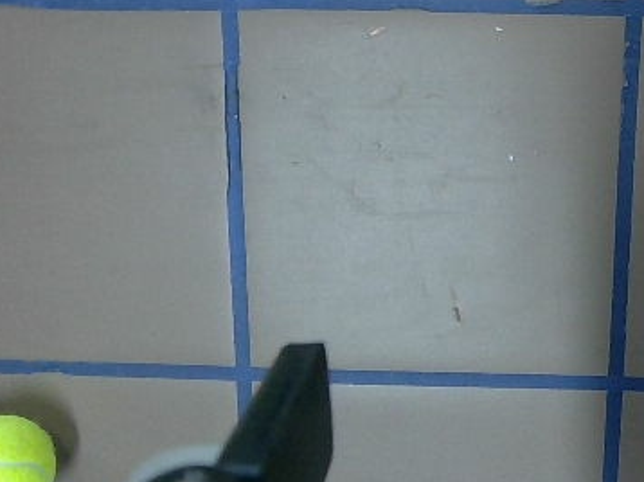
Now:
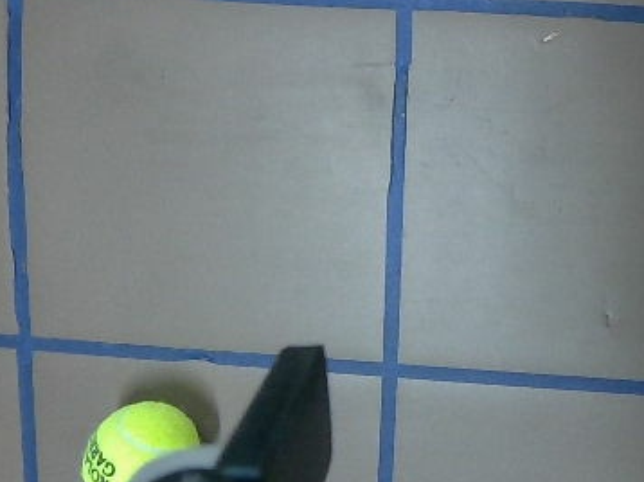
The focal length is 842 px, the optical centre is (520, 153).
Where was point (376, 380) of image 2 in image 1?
[231, 384]
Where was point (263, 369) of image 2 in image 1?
[121, 378]
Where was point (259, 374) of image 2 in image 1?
[113, 384]
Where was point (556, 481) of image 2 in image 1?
[420, 479]
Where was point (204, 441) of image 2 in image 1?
[63, 454]
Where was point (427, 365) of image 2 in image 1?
hidden
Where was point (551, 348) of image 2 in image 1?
[403, 344]
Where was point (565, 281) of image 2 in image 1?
[412, 276]
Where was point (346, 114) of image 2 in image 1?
[179, 117]
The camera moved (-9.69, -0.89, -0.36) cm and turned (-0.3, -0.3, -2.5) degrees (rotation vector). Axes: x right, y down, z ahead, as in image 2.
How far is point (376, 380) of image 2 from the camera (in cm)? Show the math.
In image 1: (231, 384)
Lens distortion: small
Without the rotation = (231, 384) rotated by (0.3, 0.3, 2.5) degrees = (227, 366)
Disparity in x = 227 - 376 = -149 px
Pixels from centre = 227 - 520 = -293 px
Depth = (focal length * move right - pixels from centre * move ahead) / disparity = (842 * (-9.69) - (-293) * (-0.36)) / (-149) = (-8158.98 - 105.48) / (-149) = -8264.46 / (-149) = 55.5 cm
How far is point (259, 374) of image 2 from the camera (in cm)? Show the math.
In image 1: (113, 384)
Lens distortion: small
Without the rotation = (113, 384) rotated by (0.3, 0.3, 2.5) degrees = (109, 361)
Disparity in x = 109 - 259 = -150 px
Pixels from centre = 109 - 520 = -411 px
Depth = (focal length * move right - pixels from centre * move ahead) / disparity = (842 * (-9.69) - (-411) * (-0.36)) / (-150) = (-8158.98 - 147.96) / (-150) = -8306.94 / (-150) = 55.4 cm
